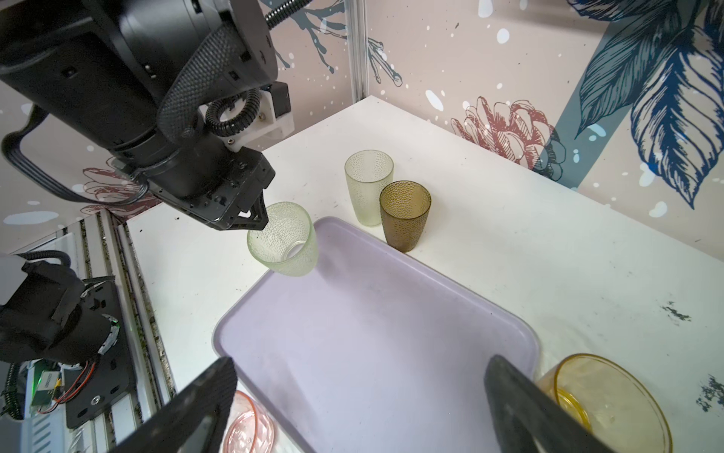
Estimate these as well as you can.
How far from the tips of my gripper is the tray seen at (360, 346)?

about 27.5 cm

Which side would I find the dark brown dimpled translucent tumbler on relative to my fingers, left or right?

right

How far ahead along the tool axis is the dark brown dimpled translucent tumbler from the TCP?

about 33.3 cm

